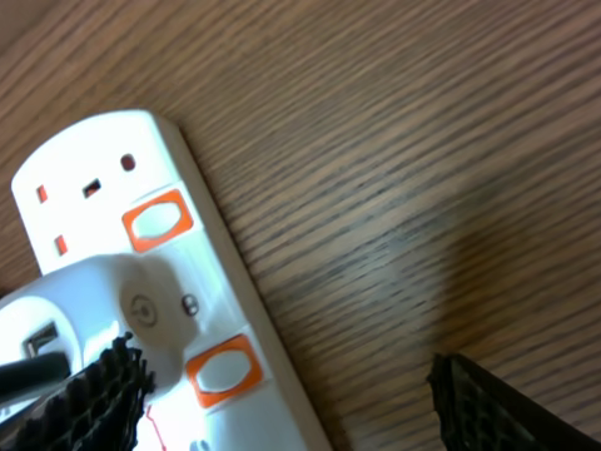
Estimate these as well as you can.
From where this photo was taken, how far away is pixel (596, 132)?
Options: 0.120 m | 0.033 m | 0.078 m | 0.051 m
0.120 m
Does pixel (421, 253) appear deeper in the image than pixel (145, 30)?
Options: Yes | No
No
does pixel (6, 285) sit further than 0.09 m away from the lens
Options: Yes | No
Yes
